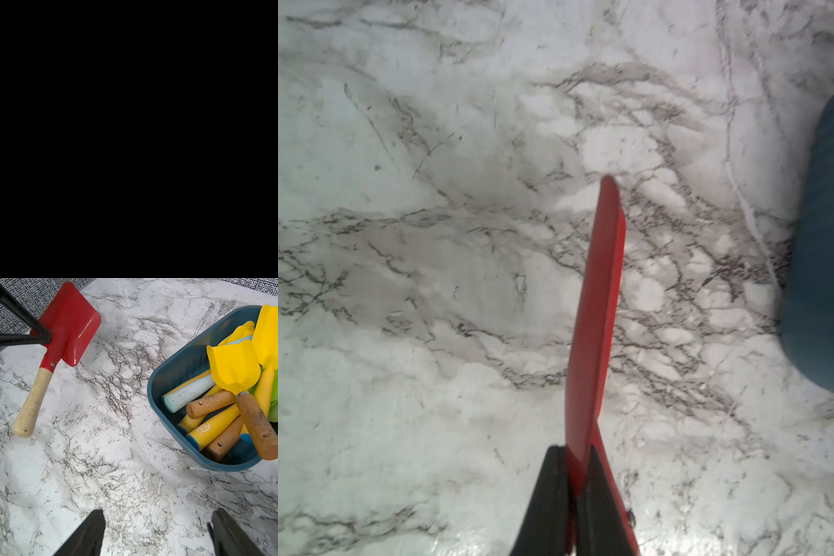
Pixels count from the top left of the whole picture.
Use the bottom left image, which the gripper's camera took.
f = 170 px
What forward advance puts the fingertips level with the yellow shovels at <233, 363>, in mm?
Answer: around 202 mm
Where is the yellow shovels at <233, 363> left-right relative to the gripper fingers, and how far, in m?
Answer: 0.11 m right
